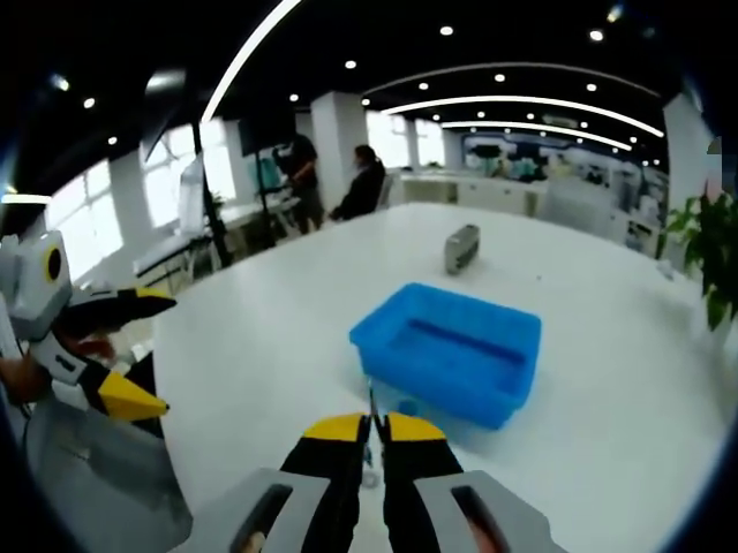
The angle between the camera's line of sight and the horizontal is 26 degrees.
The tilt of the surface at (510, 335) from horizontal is 82 degrees.
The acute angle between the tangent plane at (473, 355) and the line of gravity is 88 degrees.
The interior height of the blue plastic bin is 2.0 in.
